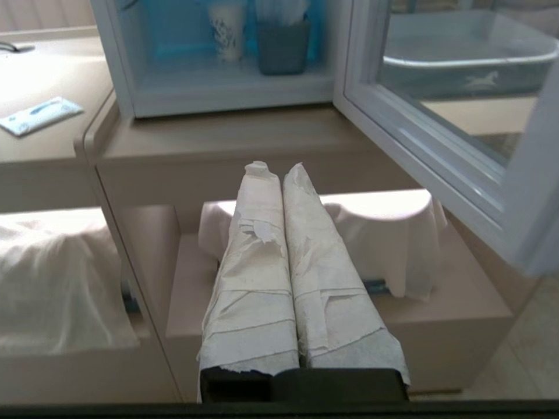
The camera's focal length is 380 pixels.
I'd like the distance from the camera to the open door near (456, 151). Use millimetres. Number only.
400
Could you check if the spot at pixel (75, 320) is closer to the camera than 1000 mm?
yes
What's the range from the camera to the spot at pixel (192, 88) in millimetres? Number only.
592
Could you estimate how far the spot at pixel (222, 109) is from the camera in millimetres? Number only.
612
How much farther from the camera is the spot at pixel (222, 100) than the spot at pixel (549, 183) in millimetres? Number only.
310
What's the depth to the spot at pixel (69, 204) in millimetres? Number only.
590
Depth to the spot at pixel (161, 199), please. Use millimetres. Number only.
597
